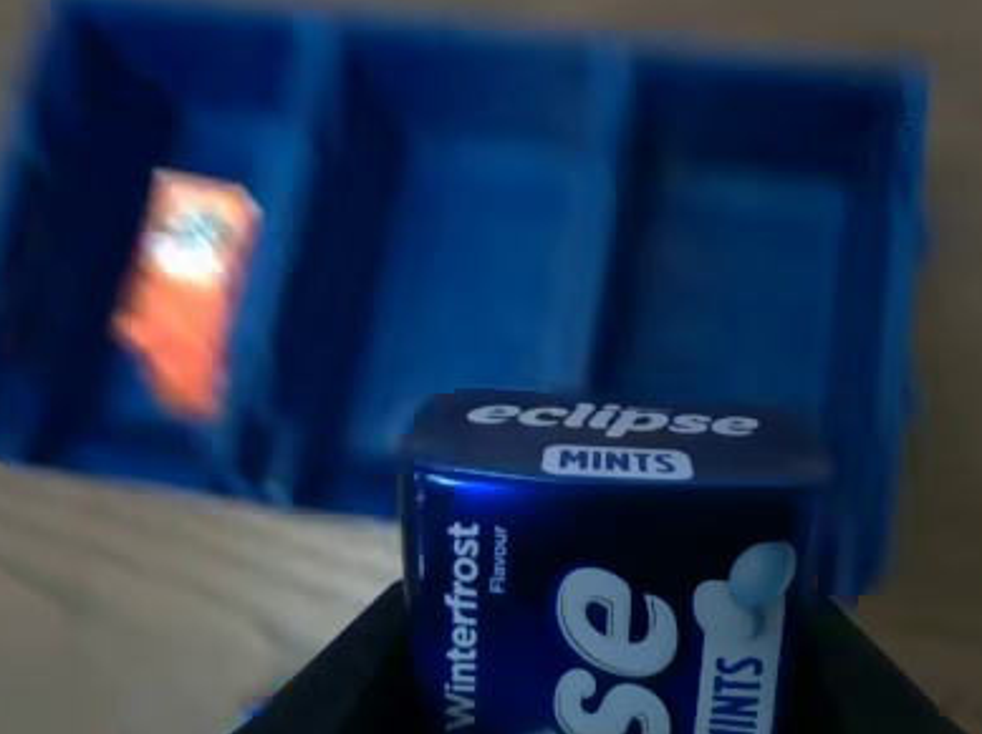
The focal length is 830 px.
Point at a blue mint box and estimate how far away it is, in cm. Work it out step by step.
Pixel: (612, 520)
Edges: (405, 583), (811, 583)
Apparent size = 811 - 405 = 406 px
Actual size: about 3.5 cm
Distance = focal length * actual size / apparent size = 830 * 3.5 / 406 = 7.2 cm
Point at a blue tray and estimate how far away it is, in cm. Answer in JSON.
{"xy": [584, 213], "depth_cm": 25.9}
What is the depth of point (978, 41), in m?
0.35
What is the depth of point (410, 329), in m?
0.34
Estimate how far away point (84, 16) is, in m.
0.29
